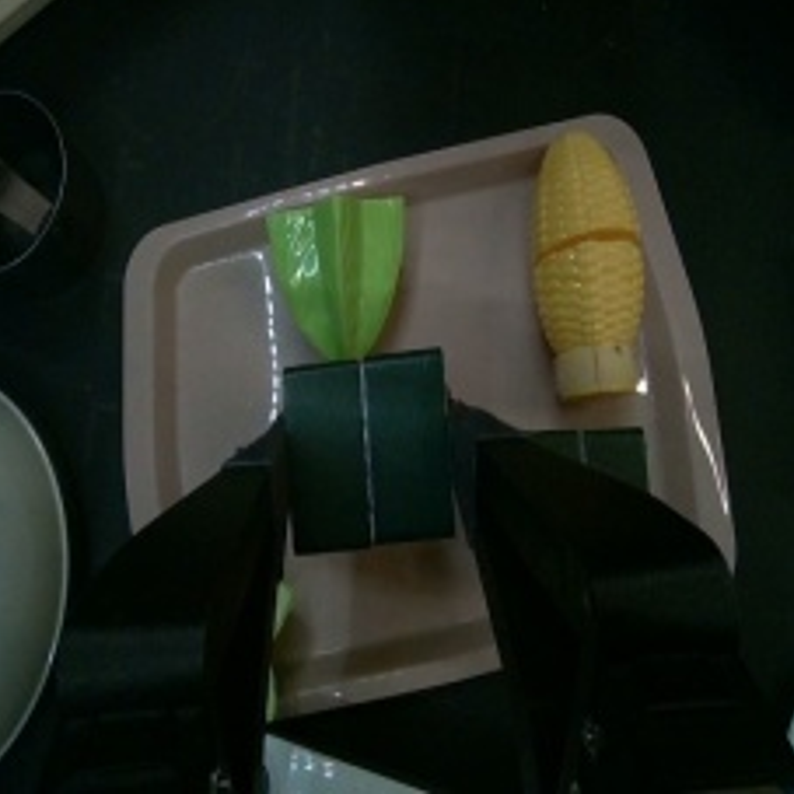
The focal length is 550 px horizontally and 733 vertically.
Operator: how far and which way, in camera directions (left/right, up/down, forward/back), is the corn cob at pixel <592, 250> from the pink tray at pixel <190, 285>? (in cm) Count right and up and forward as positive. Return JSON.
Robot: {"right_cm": 16.5, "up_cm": 0.7, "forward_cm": -3.5}
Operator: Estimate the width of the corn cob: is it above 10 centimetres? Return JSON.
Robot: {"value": false}
